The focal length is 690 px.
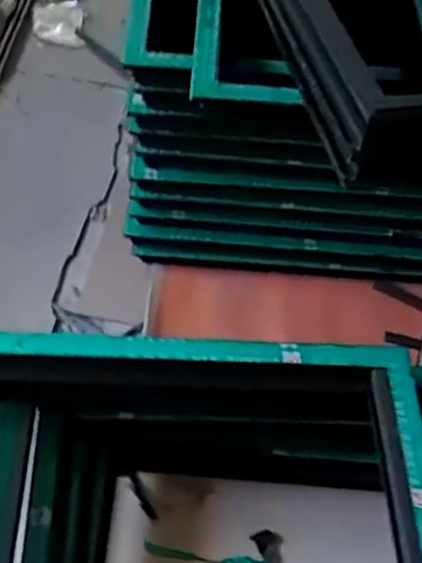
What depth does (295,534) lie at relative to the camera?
1480mm

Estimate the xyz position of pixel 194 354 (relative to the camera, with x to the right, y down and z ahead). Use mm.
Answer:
(-30, 134, 1242)

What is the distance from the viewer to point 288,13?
125.9 cm

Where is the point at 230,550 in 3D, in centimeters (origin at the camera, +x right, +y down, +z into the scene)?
(4.3, 58.5, 145.5)

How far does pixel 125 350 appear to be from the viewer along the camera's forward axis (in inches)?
48.57

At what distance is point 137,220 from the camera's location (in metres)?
1.857

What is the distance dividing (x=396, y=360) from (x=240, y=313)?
799 millimetres

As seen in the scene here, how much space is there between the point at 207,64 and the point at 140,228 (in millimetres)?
656

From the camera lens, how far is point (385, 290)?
196.1cm

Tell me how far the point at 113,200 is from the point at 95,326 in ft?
1.584

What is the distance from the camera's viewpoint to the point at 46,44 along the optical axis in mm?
2732

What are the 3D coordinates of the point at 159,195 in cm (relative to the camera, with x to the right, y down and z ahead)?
(-13.3, -21.3, 179.0)

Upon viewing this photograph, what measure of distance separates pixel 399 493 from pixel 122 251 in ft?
3.852

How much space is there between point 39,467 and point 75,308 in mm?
555

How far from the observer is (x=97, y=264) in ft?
6.592

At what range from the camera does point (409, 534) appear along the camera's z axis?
104.4 centimetres

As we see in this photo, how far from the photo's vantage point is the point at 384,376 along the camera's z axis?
1229 millimetres

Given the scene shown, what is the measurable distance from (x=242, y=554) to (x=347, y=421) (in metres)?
0.377
